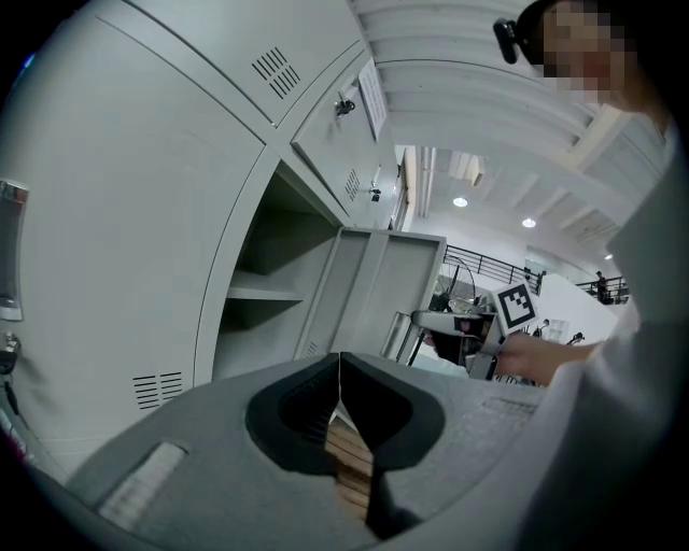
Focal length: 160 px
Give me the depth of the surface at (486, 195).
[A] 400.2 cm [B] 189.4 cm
A
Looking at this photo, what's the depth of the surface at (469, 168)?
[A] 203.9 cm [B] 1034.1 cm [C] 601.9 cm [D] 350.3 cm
D
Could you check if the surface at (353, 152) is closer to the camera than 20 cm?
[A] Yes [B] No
B
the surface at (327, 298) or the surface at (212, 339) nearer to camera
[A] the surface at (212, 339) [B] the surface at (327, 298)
A
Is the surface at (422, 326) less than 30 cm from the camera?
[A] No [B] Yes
B
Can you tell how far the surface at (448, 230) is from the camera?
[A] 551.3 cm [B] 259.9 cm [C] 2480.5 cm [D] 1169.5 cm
A
